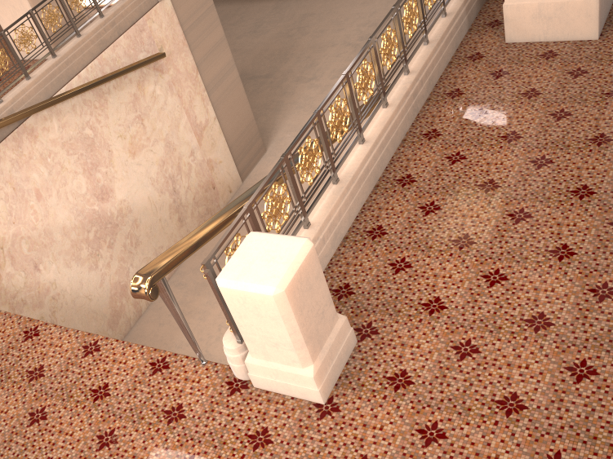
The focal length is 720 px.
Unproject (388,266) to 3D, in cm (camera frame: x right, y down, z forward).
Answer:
(50, 22, 437)

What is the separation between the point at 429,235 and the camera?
4495 mm

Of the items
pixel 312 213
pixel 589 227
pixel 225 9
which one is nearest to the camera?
pixel 589 227

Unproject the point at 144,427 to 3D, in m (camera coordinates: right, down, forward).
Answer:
(-0.90, 1.10, 3.88)

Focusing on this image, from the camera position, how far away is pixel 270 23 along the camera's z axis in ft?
50.5

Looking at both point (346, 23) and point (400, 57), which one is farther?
point (346, 23)

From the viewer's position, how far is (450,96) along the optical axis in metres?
5.65

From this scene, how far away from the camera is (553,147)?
190 inches

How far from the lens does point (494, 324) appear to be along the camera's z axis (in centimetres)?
382

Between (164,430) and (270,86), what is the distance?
10078 mm

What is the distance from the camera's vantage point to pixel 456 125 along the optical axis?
5331mm

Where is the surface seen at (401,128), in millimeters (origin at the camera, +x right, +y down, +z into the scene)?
(685, -728, 5329)

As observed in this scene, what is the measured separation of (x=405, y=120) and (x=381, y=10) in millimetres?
9673

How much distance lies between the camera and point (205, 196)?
10.2 metres

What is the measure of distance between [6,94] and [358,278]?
5646 millimetres

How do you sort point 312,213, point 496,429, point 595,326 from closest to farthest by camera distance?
point 496,429
point 595,326
point 312,213

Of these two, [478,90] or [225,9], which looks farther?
[225,9]

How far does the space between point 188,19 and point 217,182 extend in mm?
2233

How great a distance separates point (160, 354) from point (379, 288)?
1384 millimetres

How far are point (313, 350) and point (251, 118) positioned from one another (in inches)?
312

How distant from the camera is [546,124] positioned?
505 cm

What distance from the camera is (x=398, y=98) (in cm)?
533

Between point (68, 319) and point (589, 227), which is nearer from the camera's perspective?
point (589, 227)
